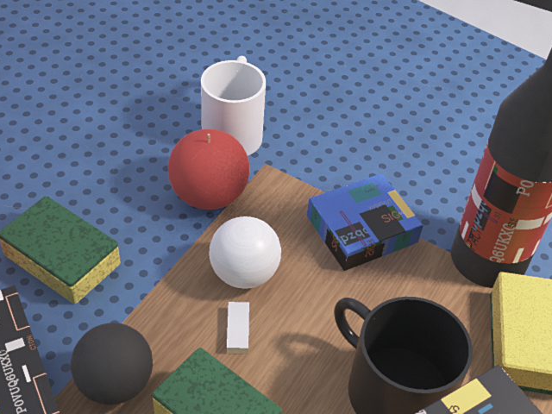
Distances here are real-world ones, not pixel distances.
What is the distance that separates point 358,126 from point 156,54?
26.5cm

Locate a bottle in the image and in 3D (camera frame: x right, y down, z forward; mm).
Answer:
[530, 154], at (206, -42, 669)

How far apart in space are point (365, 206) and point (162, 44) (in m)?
0.36

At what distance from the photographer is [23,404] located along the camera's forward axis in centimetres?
65.0

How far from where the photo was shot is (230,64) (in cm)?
88.1

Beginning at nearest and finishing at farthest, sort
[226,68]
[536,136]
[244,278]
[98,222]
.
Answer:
[536,136] → [244,278] → [98,222] → [226,68]

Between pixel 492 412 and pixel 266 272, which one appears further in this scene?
pixel 266 272

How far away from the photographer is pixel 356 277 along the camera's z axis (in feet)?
2.62

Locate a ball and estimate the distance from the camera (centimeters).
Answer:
(111, 363), 65.2 centimeters

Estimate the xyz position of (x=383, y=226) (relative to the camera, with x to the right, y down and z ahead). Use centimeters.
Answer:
(10.5, 1.9, 80.6)

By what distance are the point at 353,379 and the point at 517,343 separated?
14.9cm

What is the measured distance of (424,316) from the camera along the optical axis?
700mm

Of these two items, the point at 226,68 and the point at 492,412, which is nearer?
the point at 492,412

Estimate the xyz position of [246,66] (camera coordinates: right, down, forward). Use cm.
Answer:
(-3.2, -14.9, 88.0)

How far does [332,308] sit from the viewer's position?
30.47 inches

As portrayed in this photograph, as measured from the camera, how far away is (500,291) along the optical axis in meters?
0.76

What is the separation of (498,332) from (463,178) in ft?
0.71

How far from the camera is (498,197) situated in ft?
2.35

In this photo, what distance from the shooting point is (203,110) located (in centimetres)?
87.0

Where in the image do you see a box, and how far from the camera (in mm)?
[363, 221], 809 mm
